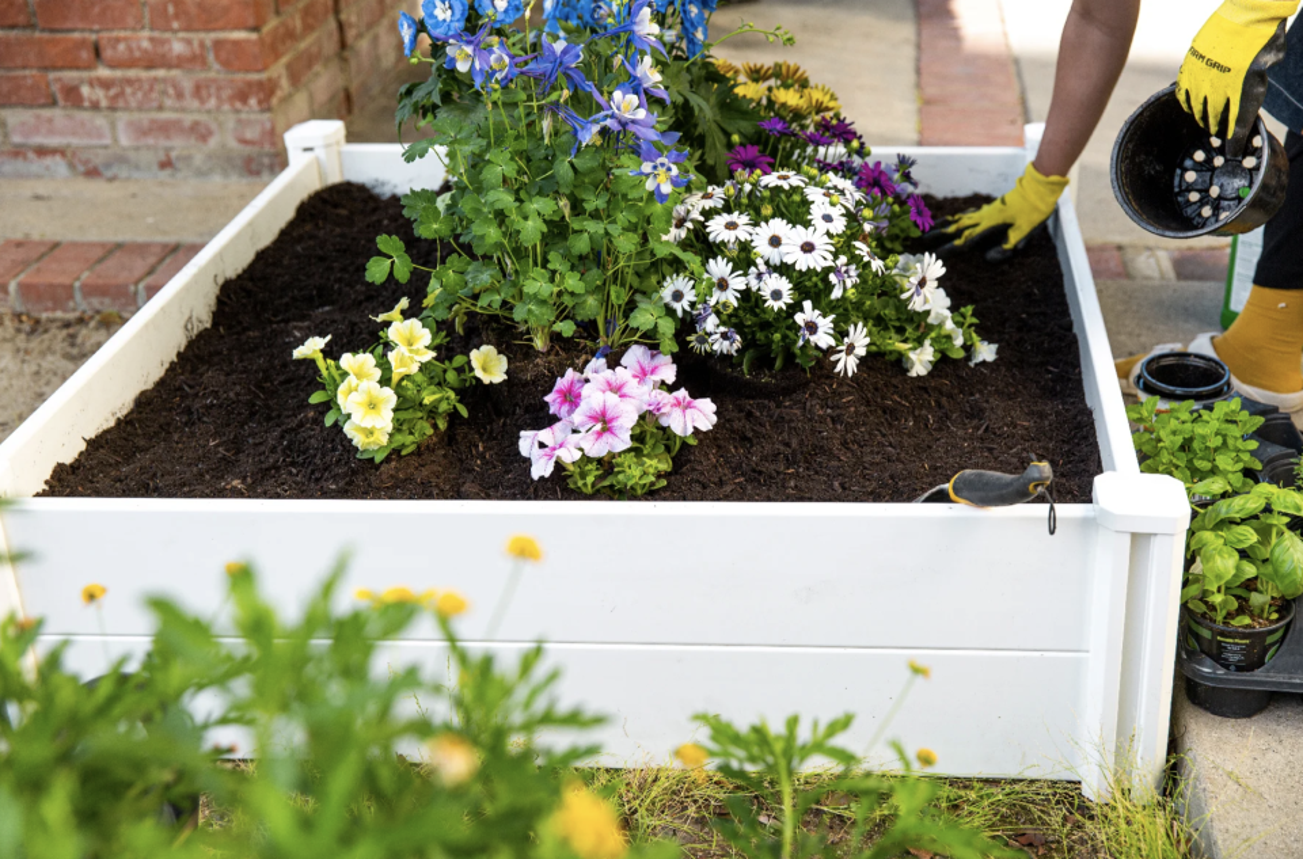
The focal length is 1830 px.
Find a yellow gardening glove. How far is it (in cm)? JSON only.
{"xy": [1011, 211], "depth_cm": 269.5}
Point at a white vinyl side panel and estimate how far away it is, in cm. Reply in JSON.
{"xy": [582, 571], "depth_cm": 197.9}
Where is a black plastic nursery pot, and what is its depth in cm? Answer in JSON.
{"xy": [1193, 174], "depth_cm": 250.5}
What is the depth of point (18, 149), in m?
3.534
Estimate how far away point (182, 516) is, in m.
1.976
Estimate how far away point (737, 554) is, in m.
1.960
